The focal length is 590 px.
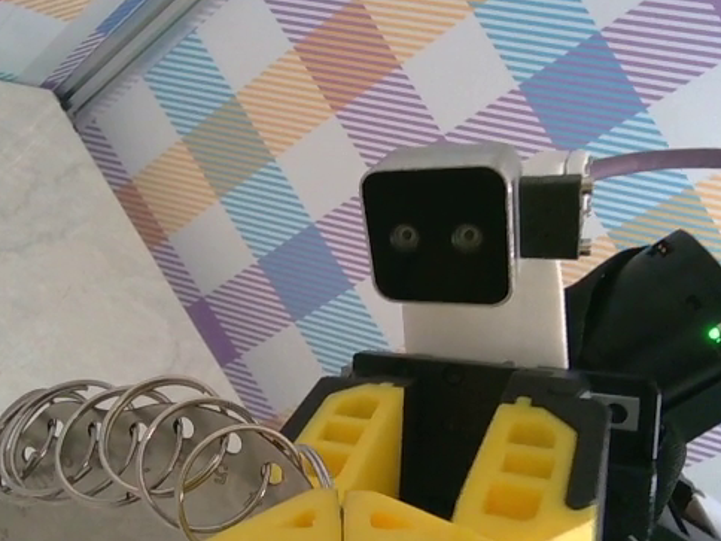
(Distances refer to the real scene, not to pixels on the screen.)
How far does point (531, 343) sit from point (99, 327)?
18.05 inches

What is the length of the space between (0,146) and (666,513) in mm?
602

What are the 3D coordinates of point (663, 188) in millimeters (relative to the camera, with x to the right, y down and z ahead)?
(301, -81, 594)

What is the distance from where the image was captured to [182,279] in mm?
742

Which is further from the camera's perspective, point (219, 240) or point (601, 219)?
point (219, 240)

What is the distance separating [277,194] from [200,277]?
0.491 ft

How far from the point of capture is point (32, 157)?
22.67 inches

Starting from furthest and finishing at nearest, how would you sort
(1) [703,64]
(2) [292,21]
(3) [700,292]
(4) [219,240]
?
(4) [219,240], (2) [292,21], (1) [703,64], (3) [700,292]

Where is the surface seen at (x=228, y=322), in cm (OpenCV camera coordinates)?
(-16.7, 6.7, 73.4)

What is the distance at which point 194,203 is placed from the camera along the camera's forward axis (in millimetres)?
723

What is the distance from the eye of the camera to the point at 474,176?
0.156 metres

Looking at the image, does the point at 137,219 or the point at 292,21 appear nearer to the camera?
the point at 292,21

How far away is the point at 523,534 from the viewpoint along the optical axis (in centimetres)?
10.7

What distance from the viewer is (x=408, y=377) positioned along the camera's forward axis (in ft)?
0.569

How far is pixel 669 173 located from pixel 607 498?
511 mm

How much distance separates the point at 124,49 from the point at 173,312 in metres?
0.314

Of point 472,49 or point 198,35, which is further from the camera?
point 198,35

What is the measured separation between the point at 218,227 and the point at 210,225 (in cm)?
1.0

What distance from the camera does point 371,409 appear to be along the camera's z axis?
0.515 feet

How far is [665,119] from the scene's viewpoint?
58.5cm

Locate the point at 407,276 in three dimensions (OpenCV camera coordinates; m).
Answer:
(0.014, 0.002, 0.177)

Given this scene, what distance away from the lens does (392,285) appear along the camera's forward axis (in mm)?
181

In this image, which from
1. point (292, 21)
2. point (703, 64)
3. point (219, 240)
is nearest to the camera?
point (703, 64)
